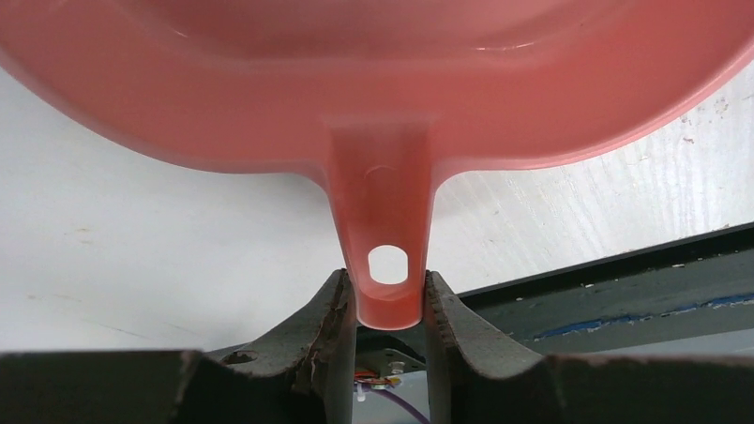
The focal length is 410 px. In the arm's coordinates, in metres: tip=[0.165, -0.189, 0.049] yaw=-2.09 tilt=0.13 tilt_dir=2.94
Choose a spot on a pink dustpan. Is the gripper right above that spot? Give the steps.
Pink dustpan: at (375, 96)
Spot straight below the gripper: (394, 216)
Gap right in the image ≈ -0.003 m
Gap up in the image ≈ 0.071 m
Image right, in the arm's axes = (cos(yaw), sin(yaw)) = (cos(-2.09), sin(-2.09)) = (-0.496, -0.868)
Image up, in the arm's axes = (-sin(yaw), cos(yaw)) = (0.868, -0.496)
Move = gap right × image right + gap up × image up = -0.003 × (-0.496, -0.868) + 0.071 × (0.868, -0.496) = (0.063, -0.033) m
Goal = tip + move = (0.165, -0.189) + (0.063, -0.033) = (0.228, -0.222) m
Distance to move = √(0.063² + (-0.033)²) = 0.071 m
Lined up (within 0.02 m)? 0.071 ≥ 0.02, so no
